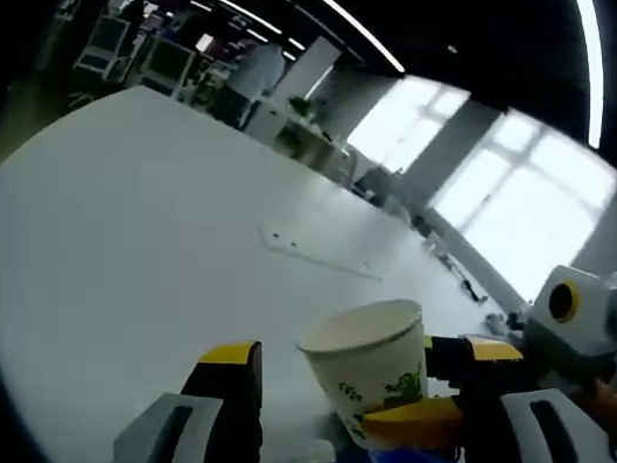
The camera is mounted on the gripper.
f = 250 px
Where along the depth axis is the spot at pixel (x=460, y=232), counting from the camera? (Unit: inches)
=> Roughly 90.7 in.
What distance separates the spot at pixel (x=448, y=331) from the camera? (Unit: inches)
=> Roughly 19.5 in.
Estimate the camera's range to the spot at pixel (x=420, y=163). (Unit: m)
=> Roughly 2.966 m.
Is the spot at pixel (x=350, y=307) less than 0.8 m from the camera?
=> Yep.
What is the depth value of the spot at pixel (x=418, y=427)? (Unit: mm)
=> Roughly 75 mm.
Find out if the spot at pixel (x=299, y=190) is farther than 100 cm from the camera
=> Nope.
